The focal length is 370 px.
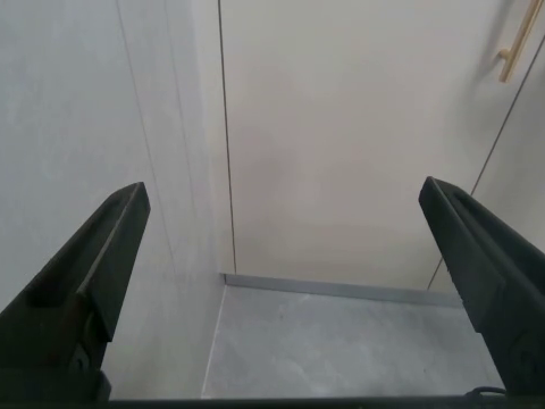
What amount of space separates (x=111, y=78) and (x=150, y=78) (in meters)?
0.071

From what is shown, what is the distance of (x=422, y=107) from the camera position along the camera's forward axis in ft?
1.713

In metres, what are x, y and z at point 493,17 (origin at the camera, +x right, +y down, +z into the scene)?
(0.263, -0.223, 0.446)

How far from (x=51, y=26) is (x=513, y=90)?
0.543 meters

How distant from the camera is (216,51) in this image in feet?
1.560

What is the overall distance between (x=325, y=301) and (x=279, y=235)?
0.272 meters

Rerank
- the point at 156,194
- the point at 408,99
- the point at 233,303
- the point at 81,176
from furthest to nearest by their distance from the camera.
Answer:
1. the point at 233,303
2. the point at 408,99
3. the point at 156,194
4. the point at 81,176

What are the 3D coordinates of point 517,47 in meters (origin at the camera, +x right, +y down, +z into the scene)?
(0.289, -0.186, 0.442)

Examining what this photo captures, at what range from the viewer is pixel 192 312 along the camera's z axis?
606mm

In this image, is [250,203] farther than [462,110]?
Yes

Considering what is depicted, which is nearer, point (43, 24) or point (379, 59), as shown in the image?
point (43, 24)

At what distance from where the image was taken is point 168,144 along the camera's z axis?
418 millimetres

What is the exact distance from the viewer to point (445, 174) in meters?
0.592

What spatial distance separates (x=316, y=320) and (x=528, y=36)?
639 mm

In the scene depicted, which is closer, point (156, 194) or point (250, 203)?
point (156, 194)

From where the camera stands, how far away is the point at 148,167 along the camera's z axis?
37.3cm

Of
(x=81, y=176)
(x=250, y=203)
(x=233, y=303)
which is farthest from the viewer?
(x=233, y=303)

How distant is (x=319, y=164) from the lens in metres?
0.589

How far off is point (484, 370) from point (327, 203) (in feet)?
1.623

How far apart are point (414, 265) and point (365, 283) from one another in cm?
10.6

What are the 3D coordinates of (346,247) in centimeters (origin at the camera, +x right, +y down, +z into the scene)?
(14.1, 8.1, 70.4)

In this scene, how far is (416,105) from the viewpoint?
0.520 m

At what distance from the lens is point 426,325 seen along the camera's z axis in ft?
2.735
